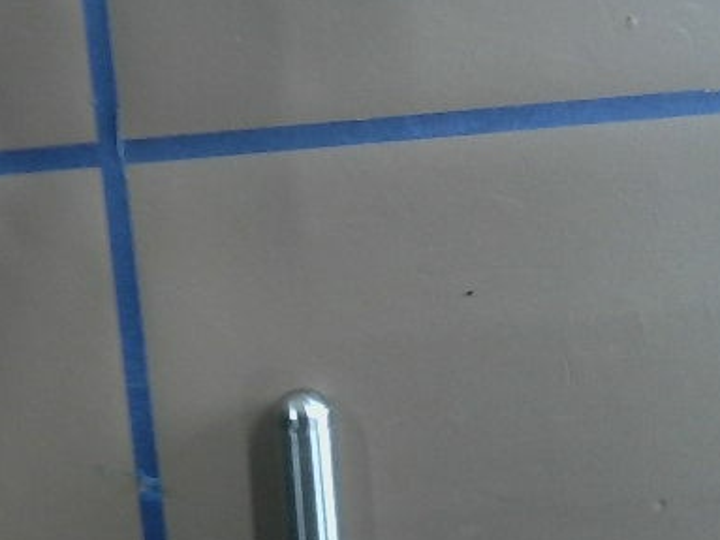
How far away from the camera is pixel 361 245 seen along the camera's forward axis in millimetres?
345

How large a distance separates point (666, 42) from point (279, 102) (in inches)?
5.97

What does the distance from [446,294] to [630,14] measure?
13.0 cm

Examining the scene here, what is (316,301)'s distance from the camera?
34.8 cm

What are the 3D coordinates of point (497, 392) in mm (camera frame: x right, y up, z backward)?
(55, -49, -354)

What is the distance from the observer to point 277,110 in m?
0.34

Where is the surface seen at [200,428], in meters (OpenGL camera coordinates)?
(-0.064, -0.063, -0.353)

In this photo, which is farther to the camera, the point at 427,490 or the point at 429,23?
the point at 427,490

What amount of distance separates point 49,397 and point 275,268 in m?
0.10

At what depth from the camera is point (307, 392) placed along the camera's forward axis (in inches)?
13.77

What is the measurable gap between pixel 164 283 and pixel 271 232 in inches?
1.86

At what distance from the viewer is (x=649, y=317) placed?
35.2cm

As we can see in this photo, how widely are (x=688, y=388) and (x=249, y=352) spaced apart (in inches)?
6.91

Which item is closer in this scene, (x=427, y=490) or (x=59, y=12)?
(x=59, y=12)

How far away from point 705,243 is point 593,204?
4.7cm

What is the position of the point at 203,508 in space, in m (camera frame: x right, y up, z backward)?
(-0.063, -0.096, -0.357)

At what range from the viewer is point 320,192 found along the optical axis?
1.124 ft

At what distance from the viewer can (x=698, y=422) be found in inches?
14.08

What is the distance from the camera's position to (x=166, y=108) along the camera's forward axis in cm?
33.8

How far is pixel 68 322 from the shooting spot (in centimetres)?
34.7
